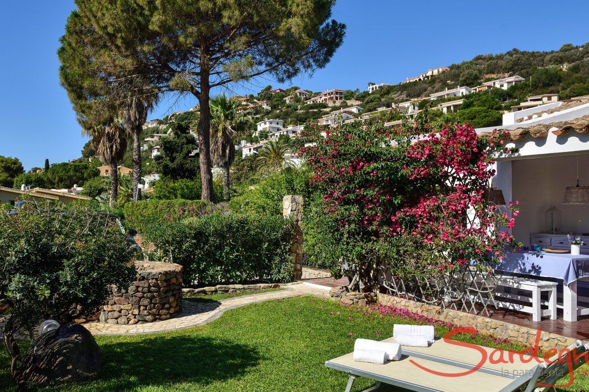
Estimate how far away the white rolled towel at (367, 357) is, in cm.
424.2
